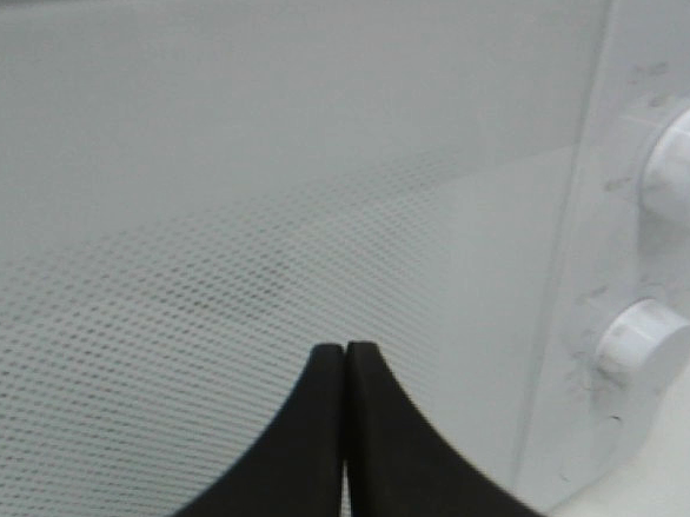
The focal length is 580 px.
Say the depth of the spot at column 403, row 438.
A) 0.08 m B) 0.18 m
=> A) 0.08 m
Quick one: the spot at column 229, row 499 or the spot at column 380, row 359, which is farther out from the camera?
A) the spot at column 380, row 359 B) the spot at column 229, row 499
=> A) the spot at column 380, row 359
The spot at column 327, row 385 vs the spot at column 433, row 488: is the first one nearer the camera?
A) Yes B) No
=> B) No
